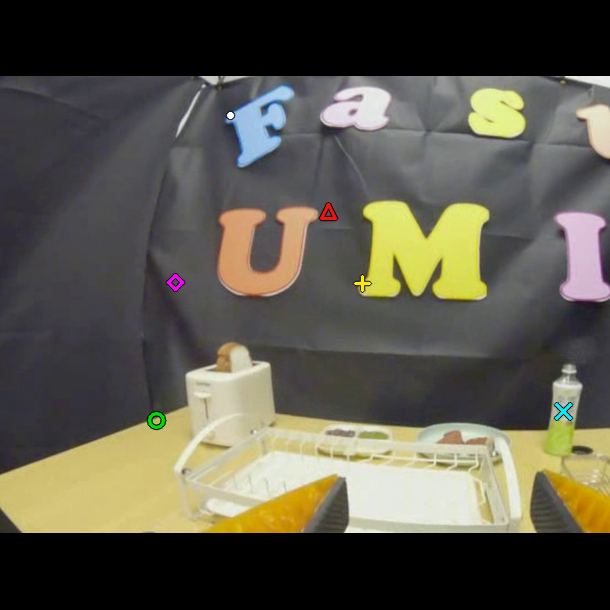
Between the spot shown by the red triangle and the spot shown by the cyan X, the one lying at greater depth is the spot shown by the red triangle.
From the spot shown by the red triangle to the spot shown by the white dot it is 64.0cm.
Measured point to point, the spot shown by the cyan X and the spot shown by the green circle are 89.7cm apart.
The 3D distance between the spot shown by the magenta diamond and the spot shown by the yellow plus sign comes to 59.9cm.
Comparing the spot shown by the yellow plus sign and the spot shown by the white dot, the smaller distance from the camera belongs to the spot shown by the yellow plus sign.
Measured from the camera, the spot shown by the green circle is 79.1cm away.
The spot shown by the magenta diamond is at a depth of 111.8cm.
